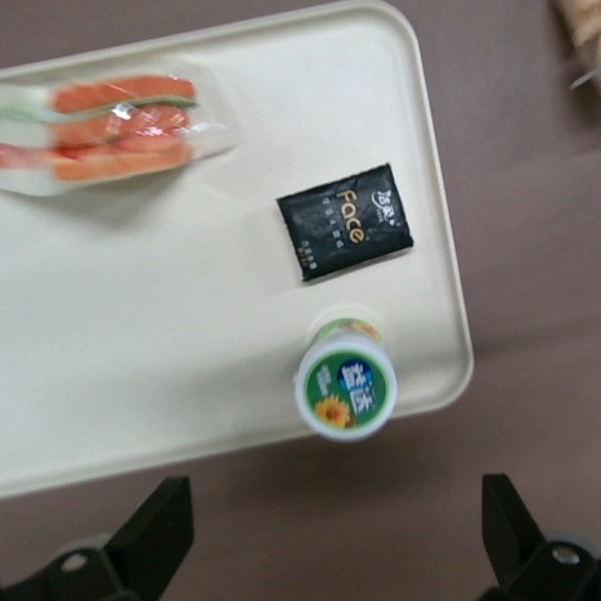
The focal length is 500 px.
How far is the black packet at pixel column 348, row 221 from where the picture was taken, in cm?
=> 30.2cm
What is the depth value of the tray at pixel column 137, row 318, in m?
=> 0.333m
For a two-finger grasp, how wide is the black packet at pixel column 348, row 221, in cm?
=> 6.9cm
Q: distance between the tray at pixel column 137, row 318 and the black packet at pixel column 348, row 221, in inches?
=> 6.3in
